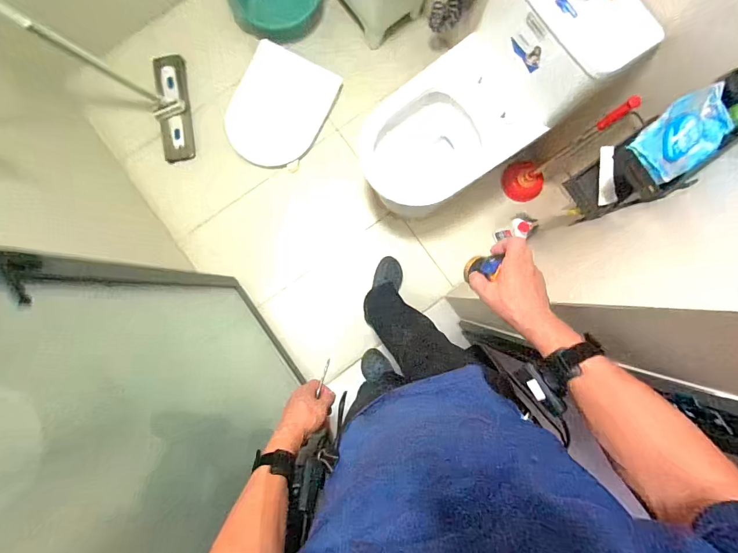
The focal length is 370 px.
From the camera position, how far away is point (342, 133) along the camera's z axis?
1538mm

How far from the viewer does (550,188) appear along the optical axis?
4.677 feet

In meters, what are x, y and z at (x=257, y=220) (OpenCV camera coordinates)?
(-0.412, -0.207, 1.349)

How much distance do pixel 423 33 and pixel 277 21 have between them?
612 millimetres

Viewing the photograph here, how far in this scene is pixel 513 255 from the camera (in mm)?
517

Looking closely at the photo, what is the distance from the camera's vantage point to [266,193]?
135.6 cm

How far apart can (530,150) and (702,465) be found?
4.272 feet

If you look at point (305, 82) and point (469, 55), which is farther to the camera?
point (305, 82)

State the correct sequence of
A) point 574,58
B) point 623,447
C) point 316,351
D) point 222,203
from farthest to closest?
point 222,203, point 316,351, point 574,58, point 623,447

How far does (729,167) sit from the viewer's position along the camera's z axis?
2.477 ft

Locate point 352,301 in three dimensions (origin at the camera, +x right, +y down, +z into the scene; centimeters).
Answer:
(-6.4, 9.7, 140.5)

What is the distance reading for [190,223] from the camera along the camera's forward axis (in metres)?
1.75

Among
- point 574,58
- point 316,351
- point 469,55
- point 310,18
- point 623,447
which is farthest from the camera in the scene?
point 310,18

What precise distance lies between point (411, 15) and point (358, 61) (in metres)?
0.27

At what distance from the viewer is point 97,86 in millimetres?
1495

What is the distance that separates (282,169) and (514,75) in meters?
0.93

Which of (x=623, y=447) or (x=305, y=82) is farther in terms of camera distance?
(x=305, y=82)

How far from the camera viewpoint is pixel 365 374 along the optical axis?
4.685 ft

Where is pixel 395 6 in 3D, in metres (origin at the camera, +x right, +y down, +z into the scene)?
(0.106, -1.061, 1.434)

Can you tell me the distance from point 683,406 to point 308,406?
0.50m

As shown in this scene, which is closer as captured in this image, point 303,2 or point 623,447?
point 623,447

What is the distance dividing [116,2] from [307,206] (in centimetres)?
120.8

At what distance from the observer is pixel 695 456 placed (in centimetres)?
31.9
